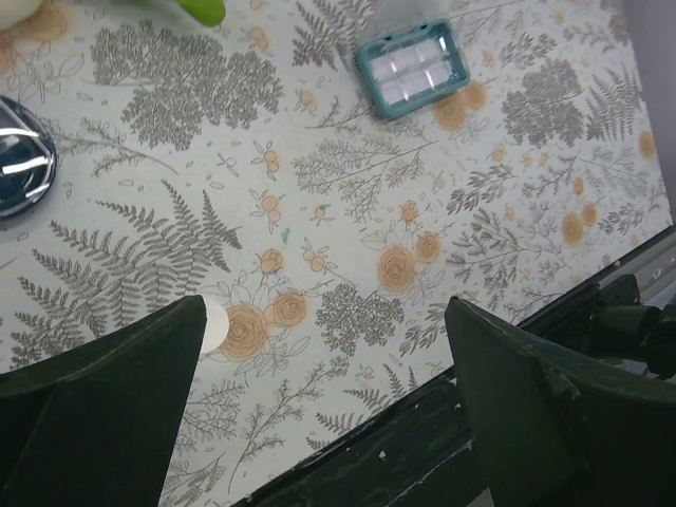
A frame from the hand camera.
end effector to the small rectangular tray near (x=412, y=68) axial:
29.8 cm
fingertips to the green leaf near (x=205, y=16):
22.4 cm
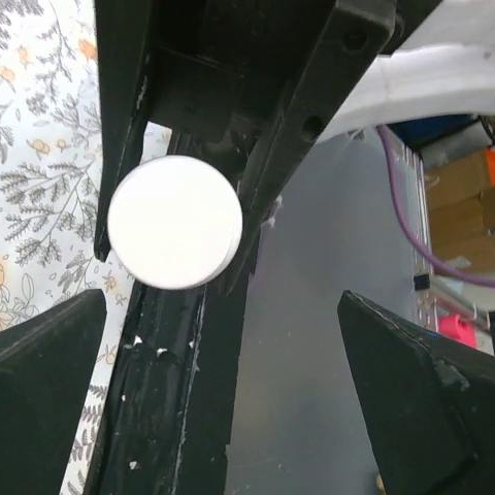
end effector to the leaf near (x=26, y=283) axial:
9.4 cm
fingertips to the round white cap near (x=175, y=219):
3.5 cm
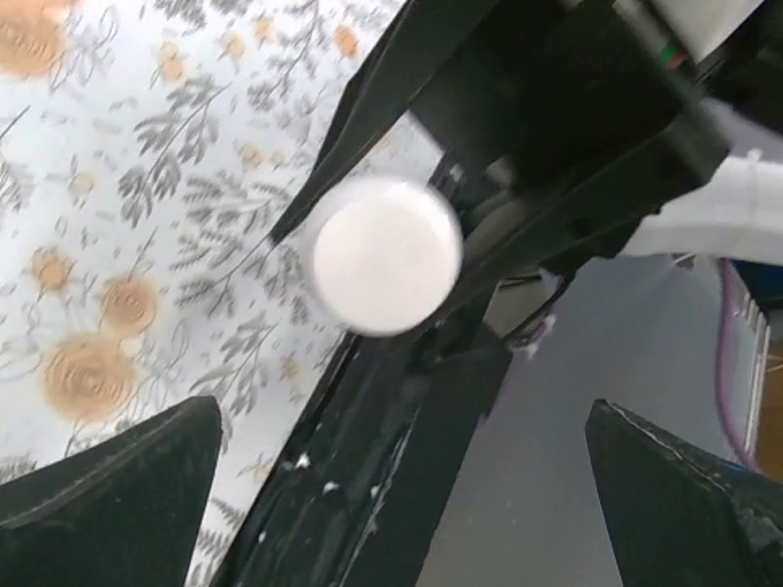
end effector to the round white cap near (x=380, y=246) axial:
4.8 cm
